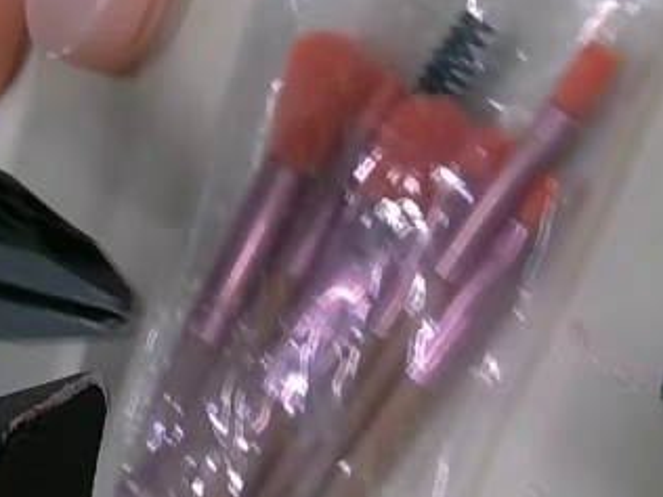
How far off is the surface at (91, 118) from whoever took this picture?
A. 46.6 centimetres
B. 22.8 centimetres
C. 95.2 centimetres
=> B
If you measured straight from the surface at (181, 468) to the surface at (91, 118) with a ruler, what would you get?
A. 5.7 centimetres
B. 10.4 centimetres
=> B
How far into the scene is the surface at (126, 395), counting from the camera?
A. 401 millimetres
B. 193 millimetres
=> B
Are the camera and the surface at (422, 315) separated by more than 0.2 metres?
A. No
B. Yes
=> A
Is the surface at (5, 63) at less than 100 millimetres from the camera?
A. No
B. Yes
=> A
